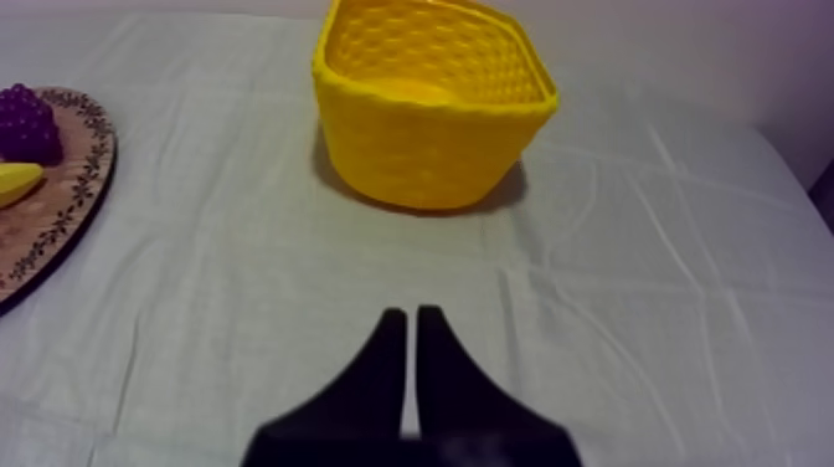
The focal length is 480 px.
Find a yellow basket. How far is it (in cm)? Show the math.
Pixel: (423, 137)
Edges: (319, 104), (556, 104)
Apparent size = 556 - 319 = 237 px
Real size ≈ 16.3 cm
Depth = focal length * real size / apparent size = 480 * 16.3 / 237 = 33.0 cm
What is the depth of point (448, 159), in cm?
32.7
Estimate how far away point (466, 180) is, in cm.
35.2
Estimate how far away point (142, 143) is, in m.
0.365
